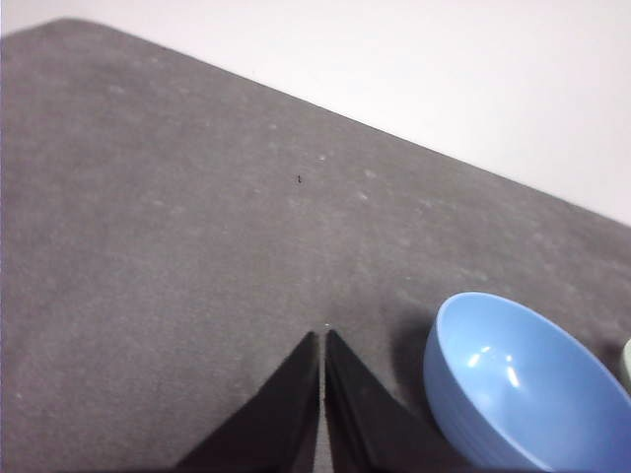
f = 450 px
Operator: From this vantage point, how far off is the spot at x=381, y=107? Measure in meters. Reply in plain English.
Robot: The distance between the lens and the spot at x=381, y=107 is 0.705 m.
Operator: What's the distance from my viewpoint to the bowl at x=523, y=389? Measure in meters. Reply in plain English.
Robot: From the lens, the bowl at x=523, y=389 is about 0.309 m away.
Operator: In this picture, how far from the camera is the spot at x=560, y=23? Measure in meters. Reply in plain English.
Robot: The camera sees the spot at x=560, y=23 at a depth of 0.645 m.
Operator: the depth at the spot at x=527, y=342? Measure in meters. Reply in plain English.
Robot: In camera coordinates, the spot at x=527, y=342 has a depth of 0.319 m.
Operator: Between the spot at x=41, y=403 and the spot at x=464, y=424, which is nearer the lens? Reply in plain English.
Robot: Of the spot at x=41, y=403 and the spot at x=464, y=424, the one nearer the lens is the spot at x=41, y=403.
